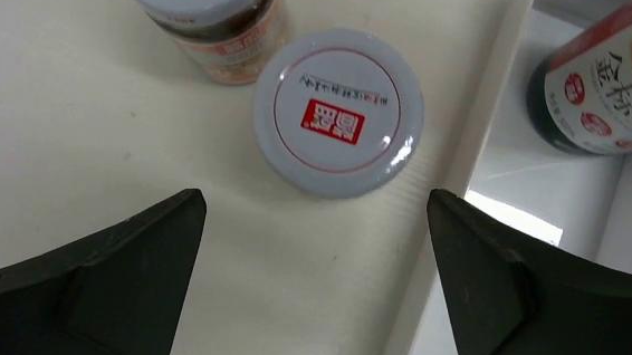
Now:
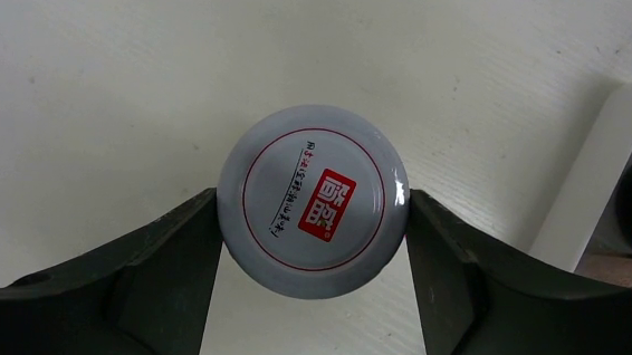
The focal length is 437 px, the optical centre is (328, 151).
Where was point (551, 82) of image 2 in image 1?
[453, 6]
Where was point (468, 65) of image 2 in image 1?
[375, 3]
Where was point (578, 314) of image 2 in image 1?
on the gripper
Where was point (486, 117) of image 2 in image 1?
[398, 47]
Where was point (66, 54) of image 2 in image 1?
[5, 50]
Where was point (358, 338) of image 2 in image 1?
[310, 264]
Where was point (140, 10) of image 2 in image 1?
[68, 1]
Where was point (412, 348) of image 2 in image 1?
[361, 266]
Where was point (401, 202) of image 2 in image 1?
moved
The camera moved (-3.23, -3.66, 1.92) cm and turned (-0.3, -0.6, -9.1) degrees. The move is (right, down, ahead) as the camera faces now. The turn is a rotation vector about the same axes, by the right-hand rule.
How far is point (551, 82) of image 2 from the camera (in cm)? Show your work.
Same point in image 1: (453, 6)
Lens distortion: small
Without the rotation = (453, 6) rotated by (0.3, 0.6, 9.1) degrees = (480, 25)
Parallax in x = 480 − 551 = -71 px
Pixels from centre = 480 − 328 = 152 px
Depth = (focal length × move right − pixels from centre × move ahead) ÷ parallax = (437 × (-3.23) − 152 × 1.92) ÷ (-71) = (-1411.51 − 291.84) ÷ (-71) = -1703.35 ÷ (-71) = 24.0 cm
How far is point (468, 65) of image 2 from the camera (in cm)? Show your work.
Same point in image 1: (375, 3)
Lens distortion: small
Without the rotation = (375, 3) rotated by (0.3, 0.6, 9.1) degrees = (403, 10)
Parallax in x = 403 − 468 = -65 px
Pixels from centre = 403 − 328 = 75 px
Depth = (focal length × move right − pixels from centre × move ahead) ÷ parallax = (437 × (-3.23) − 75 × 1.92) ÷ (-65) = (-1411.51 − 144) ÷ (-65) = -1555.51 ÷ (-65) = 23.9 cm
